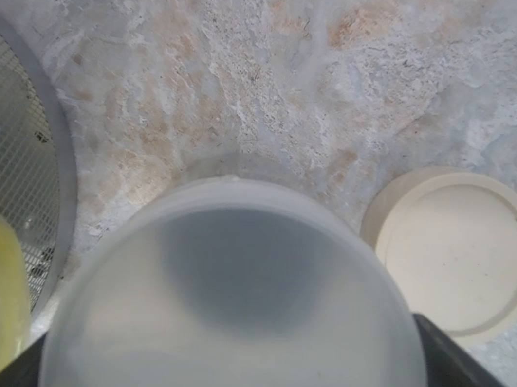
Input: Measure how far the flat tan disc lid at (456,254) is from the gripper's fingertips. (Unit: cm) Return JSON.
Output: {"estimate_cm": 12.0}
